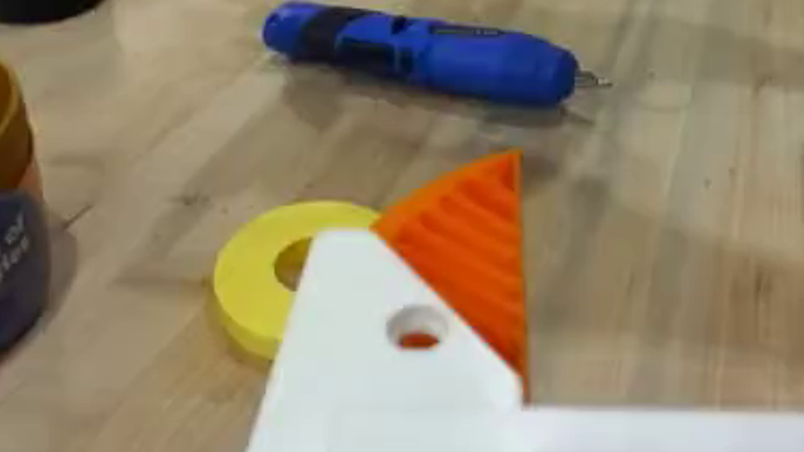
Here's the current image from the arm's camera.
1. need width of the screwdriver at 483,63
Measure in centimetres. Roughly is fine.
Somewhere near 4 cm.
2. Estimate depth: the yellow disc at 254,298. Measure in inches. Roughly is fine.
13 in.
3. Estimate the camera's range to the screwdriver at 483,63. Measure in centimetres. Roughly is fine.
48 cm from the camera.
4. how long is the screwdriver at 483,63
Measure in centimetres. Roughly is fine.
It's 23 cm long.
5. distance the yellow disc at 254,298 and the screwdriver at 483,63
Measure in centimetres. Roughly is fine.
Close to 21 cm.
